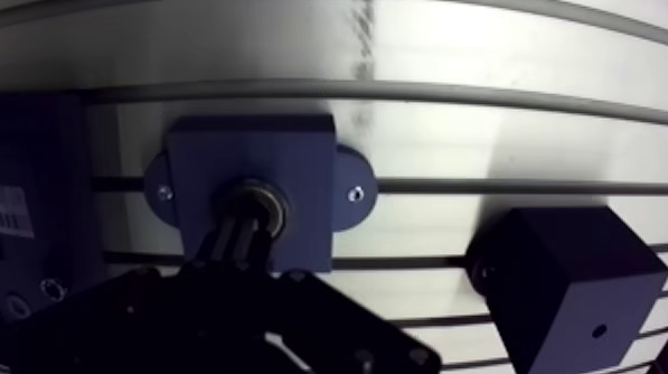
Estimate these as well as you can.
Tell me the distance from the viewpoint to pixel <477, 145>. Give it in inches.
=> 8.4
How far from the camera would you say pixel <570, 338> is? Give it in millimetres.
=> 187
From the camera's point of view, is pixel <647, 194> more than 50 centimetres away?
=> no
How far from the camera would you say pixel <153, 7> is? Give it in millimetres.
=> 173
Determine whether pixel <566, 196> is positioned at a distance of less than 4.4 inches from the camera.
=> no
